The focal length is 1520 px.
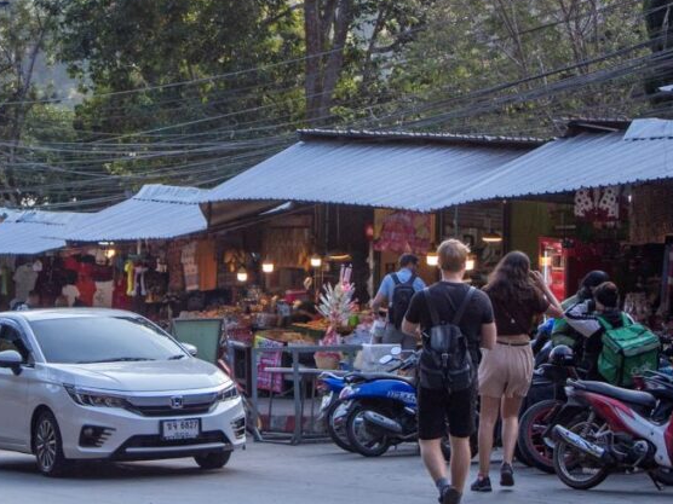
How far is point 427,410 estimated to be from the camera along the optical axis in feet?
33.4

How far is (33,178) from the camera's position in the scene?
151 ft

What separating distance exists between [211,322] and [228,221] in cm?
784

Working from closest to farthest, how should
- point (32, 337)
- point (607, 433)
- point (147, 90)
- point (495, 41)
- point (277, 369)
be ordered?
point (607, 433) < point (32, 337) < point (277, 369) < point (495, 41) < point (147, 90)

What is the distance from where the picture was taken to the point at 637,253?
66.6ft

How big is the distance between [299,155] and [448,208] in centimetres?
417

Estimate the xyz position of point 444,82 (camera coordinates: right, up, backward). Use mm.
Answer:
(2641, 4140, -37159)

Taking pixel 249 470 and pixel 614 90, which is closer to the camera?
pixel 249 470

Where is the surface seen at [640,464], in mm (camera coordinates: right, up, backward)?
(2377, -1666, -12095)

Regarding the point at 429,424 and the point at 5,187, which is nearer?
the point at 429,424

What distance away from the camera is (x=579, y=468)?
12.5m

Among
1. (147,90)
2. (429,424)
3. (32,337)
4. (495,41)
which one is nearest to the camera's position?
(429,424)

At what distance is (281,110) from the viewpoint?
40.9 metres

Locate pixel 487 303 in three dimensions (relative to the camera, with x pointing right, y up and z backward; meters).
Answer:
(1.04, -0.36, -10.55)

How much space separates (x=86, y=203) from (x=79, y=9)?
18.1ft

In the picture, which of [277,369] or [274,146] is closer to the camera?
[277,369]

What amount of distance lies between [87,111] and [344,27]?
7695mm

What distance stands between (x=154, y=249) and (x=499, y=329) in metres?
17.8

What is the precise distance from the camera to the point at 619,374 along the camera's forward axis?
516 inches

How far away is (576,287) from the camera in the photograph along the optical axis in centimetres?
2060

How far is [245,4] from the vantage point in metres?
41.2

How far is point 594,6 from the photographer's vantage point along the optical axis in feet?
105

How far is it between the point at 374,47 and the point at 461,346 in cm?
3310
